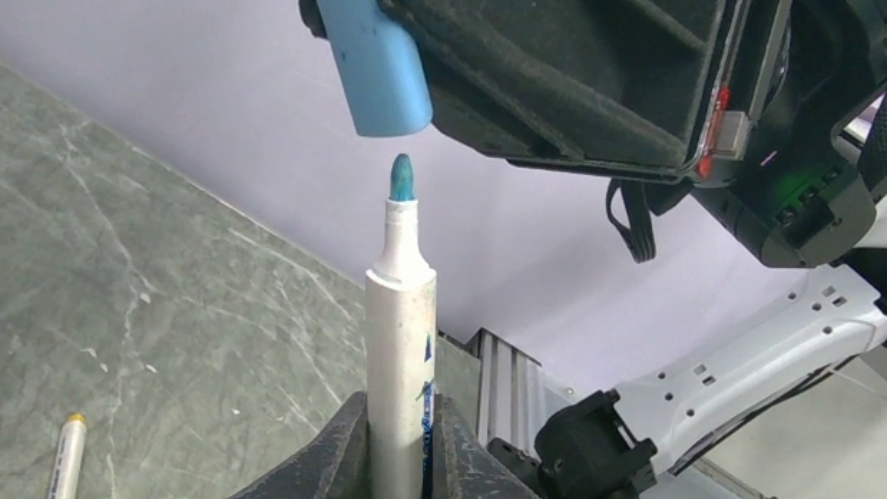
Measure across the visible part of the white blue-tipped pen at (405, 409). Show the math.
Real size ≈ 1.2 cm
Edge pixels: (367, 409), (432, 409)
Size in the image = 432 - 367 = 65 px
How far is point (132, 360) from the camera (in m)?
0.44
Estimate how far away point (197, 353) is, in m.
0.48
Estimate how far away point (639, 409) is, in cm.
45.4
